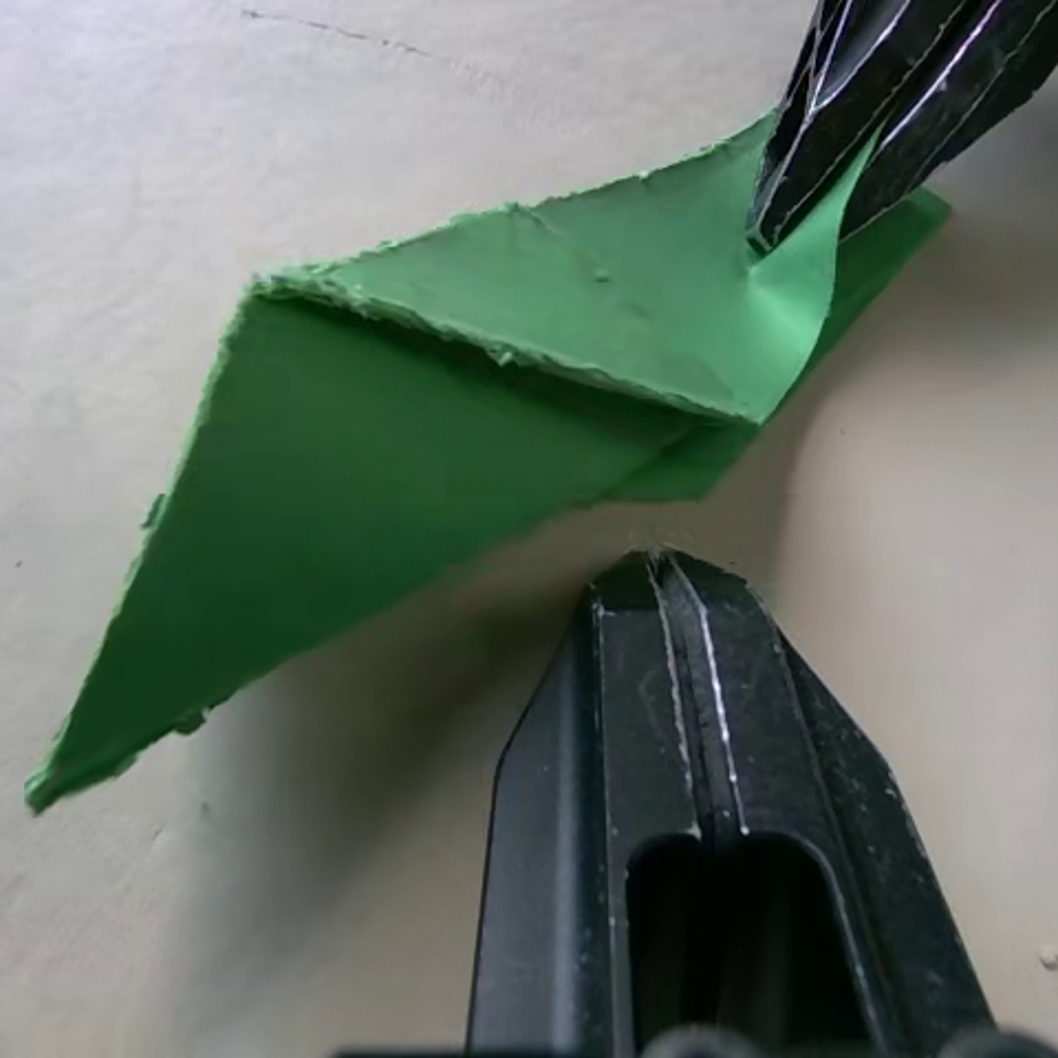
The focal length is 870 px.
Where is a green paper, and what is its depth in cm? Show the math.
Location: (419, 397)
Endpoints: (366, 254), (502, 540)
Size in the image = √((502 - 366)² + (540 - 254)²) = 317 px
Actual size ≈ 2.8 cm
Depth = focal length · actual size / size in the image = 870 · 2.8 / 317 = 7.7 cm
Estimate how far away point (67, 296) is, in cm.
11.6
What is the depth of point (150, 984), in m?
0.08
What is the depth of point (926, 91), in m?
0.12
